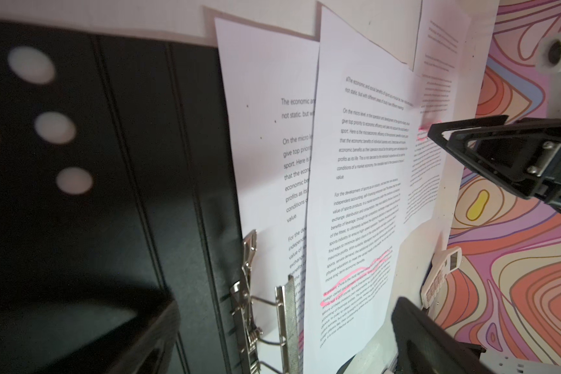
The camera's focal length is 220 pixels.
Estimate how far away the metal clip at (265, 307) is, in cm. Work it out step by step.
Actual size ≈ 3.4 cm
Edge pixels: (233, 310), (295, 306)
Apparent size = √((295 − 233)² + (310 − 306)²) = 62 px
Depth = focal length × actual size ÷ apparent size = 220 × 3.4 ÷ 62 = 12.1 cm
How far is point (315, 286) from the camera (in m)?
0.175
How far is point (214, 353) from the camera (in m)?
0.118
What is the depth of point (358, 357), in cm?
29.3
